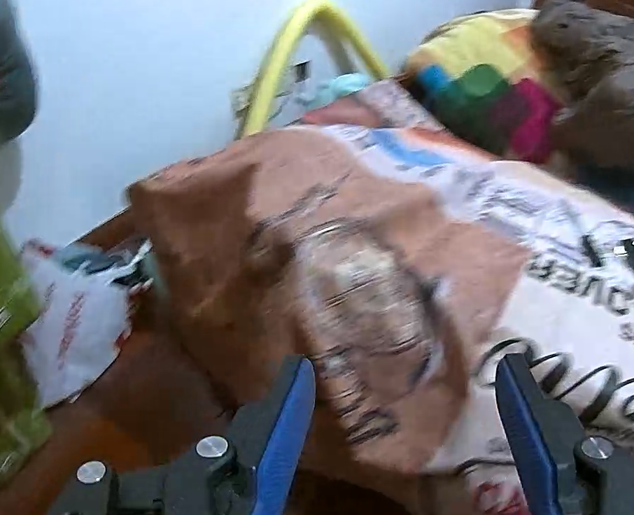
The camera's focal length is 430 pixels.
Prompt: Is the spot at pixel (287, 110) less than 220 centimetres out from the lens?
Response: Yes

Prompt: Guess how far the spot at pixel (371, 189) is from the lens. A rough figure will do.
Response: 45 centimetres

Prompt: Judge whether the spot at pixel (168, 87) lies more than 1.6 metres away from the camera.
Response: No

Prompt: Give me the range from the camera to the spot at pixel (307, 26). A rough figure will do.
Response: 125 centimetres

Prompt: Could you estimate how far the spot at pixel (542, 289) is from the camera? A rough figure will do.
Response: 38 centimetres

